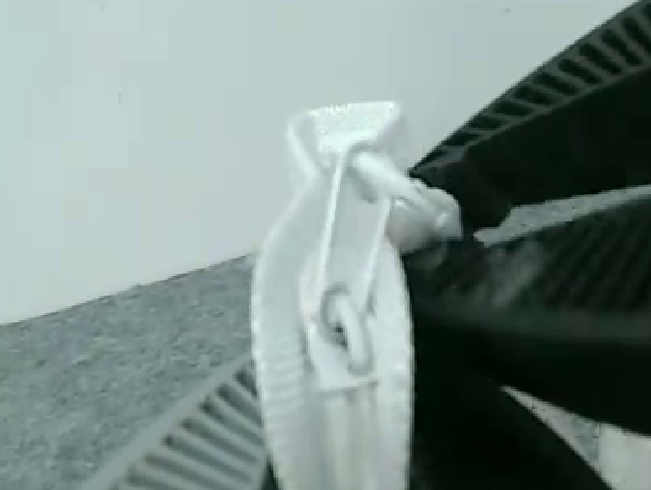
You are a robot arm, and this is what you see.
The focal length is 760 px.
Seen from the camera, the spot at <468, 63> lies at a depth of 21 in.
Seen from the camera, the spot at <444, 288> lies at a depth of 4 in.
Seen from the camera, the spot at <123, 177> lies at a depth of 20 in.
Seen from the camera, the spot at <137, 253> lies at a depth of 21 in.
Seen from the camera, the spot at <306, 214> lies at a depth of 4 in.
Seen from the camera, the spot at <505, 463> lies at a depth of 4 in.
